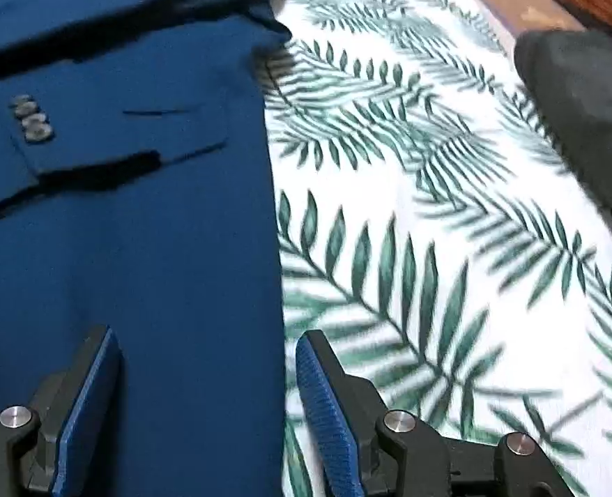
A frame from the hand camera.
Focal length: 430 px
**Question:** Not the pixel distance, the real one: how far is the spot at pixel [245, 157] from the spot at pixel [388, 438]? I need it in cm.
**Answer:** 13.0 centimetres

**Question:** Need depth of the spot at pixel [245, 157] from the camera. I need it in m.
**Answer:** 0.175 metres

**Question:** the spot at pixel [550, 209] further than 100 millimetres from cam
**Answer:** Yes

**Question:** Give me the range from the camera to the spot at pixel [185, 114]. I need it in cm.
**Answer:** 19.1 centimetres

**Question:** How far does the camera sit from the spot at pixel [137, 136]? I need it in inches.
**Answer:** 6.8 inches

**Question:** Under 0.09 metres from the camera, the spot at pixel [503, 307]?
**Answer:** No

